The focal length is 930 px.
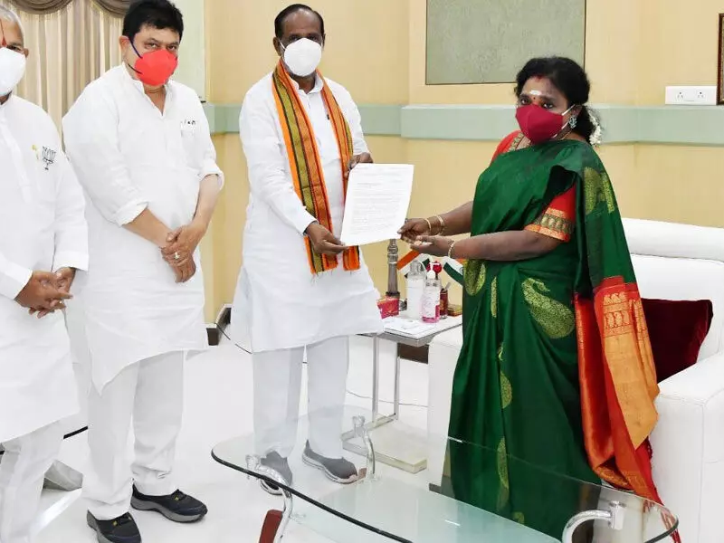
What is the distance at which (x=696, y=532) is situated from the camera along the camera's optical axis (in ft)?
8.03

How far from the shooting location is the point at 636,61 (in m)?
4.23

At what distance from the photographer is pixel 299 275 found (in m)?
3.00

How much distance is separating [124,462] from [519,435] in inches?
46.2

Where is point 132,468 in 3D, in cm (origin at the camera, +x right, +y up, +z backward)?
(-74, -64, -299)

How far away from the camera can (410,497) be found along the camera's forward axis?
226cm

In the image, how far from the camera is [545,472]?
2.34 m

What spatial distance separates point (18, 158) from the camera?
2265 mm

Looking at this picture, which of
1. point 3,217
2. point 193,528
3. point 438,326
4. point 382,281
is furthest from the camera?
point 382,281

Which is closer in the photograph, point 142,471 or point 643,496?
point 643,496

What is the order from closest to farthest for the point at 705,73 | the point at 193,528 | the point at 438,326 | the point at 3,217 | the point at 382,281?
the point at 3,217 → the point at 193,528 → the point at 438,326 → the point at 705,73 → the point at 382,281

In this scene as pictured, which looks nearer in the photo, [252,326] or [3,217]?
[3,217]

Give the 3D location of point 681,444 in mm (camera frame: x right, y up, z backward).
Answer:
(837, -455, -2452)

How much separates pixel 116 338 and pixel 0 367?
0.48m

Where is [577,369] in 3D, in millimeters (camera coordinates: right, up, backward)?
(578, -263, -2498)

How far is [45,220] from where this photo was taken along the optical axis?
2.36m

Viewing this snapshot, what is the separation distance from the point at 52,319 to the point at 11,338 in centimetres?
15

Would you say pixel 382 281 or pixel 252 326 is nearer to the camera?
pixel 252 326

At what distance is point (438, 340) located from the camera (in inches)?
117

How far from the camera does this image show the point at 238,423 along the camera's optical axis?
12.8ft

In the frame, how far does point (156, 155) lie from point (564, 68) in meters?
1.18

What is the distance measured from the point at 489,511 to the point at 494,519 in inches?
1.4

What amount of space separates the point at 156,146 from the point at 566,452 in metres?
1.44
